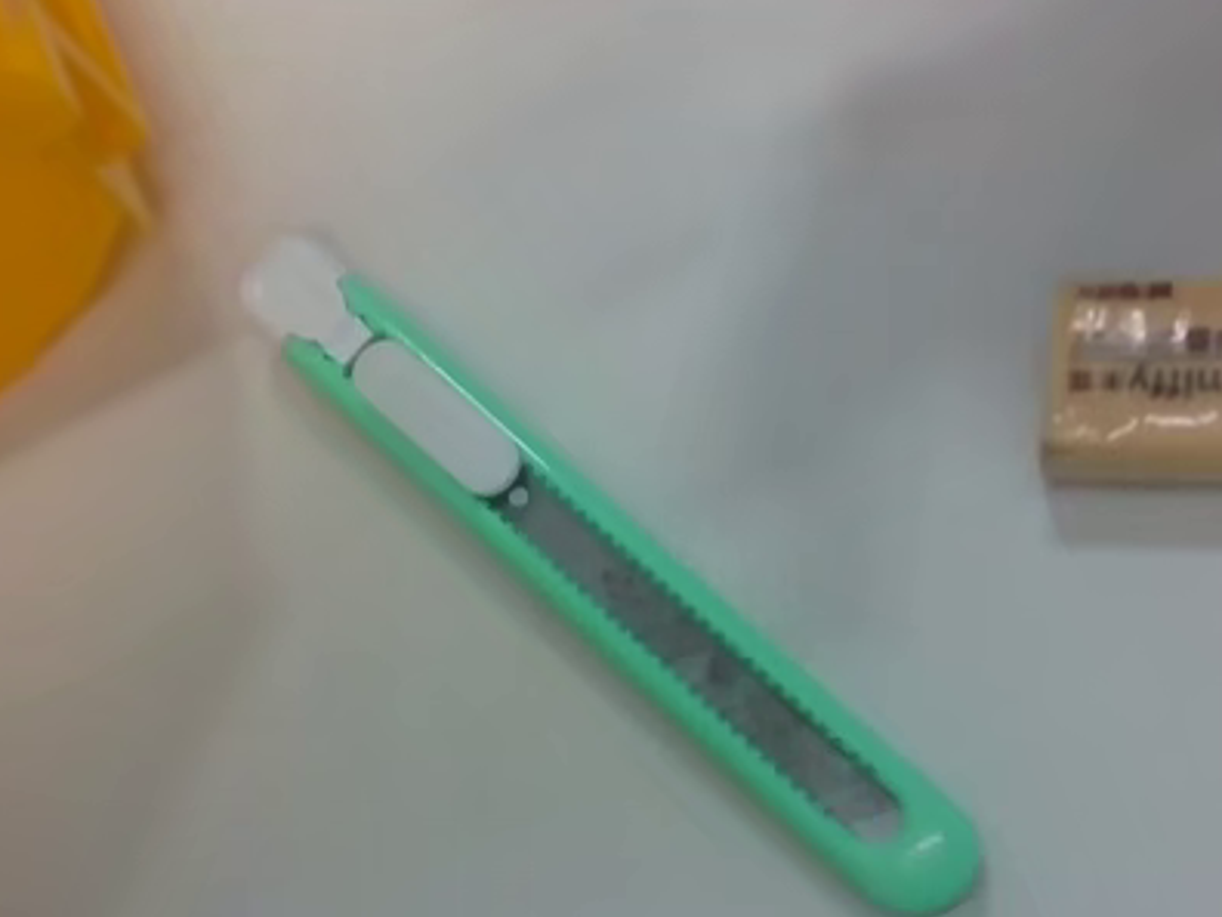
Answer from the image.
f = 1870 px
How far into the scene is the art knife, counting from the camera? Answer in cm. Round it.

Roughly 24 cm from the viewpoint.

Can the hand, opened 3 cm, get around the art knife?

yep

